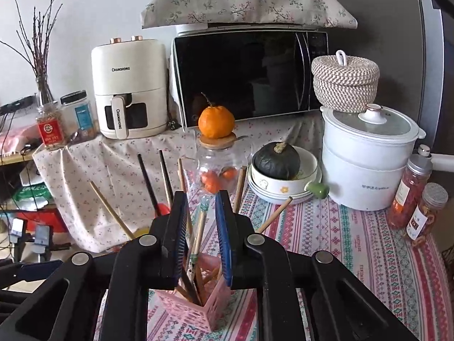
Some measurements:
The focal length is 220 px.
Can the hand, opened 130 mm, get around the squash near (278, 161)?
yep
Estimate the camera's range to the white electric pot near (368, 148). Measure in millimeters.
about 312 mm
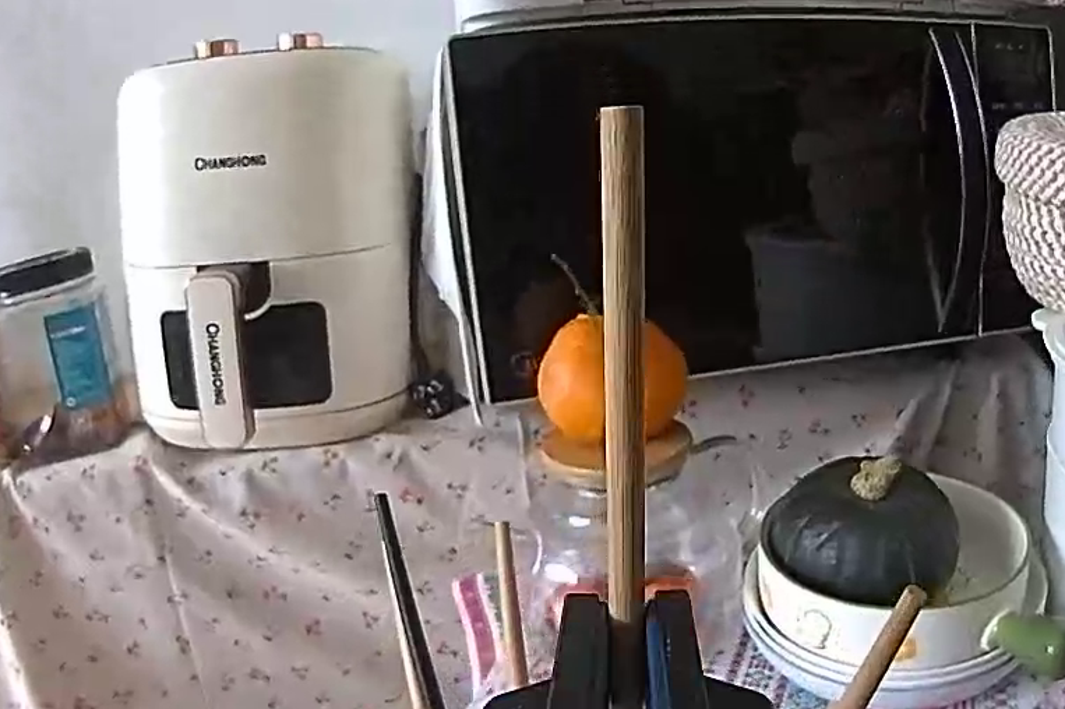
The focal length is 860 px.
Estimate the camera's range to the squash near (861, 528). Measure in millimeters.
about 412 mm
